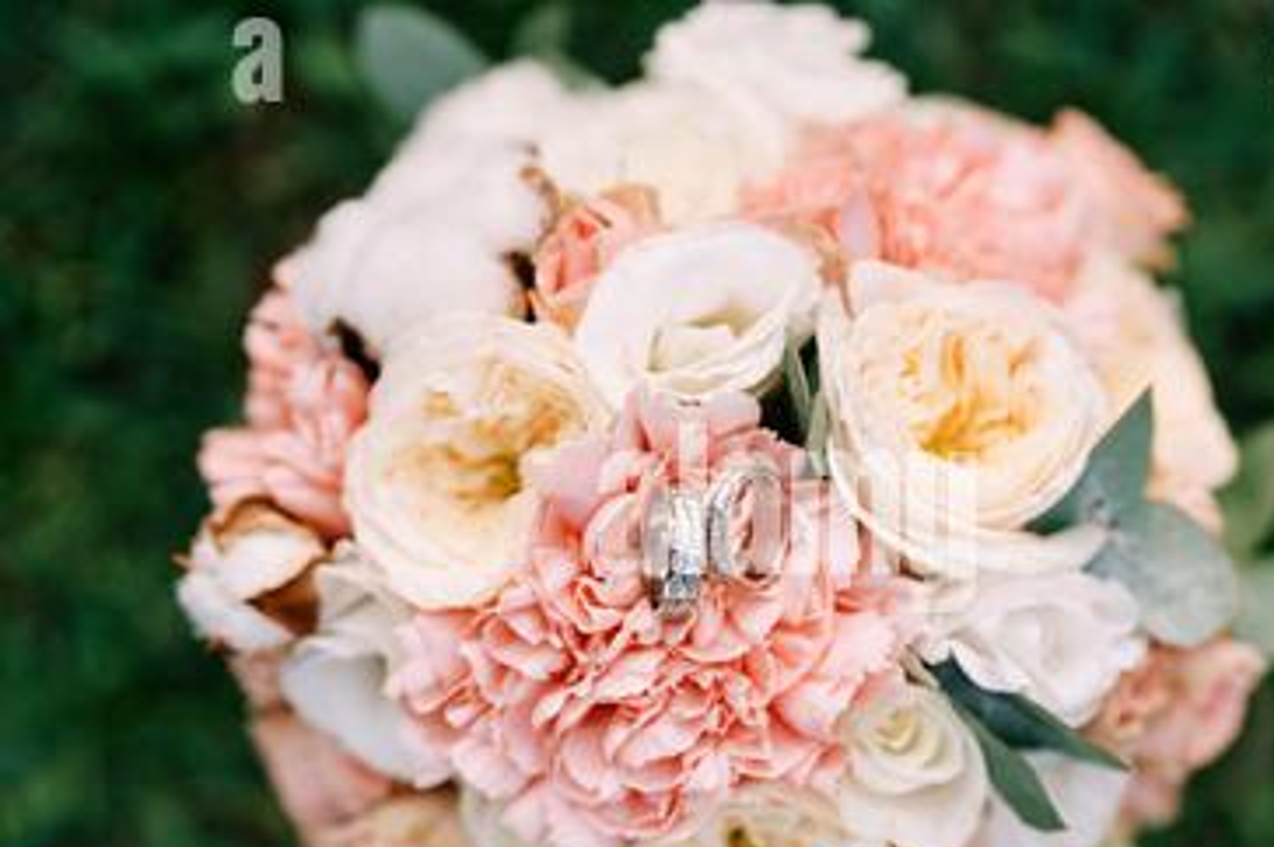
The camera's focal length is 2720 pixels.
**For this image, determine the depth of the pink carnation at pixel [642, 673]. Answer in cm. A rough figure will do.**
45 cm

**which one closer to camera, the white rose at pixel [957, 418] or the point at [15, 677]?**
the white rose at pixel [957, 418]

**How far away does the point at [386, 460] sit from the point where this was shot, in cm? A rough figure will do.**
48 cm

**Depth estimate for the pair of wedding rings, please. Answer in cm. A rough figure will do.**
45 cm

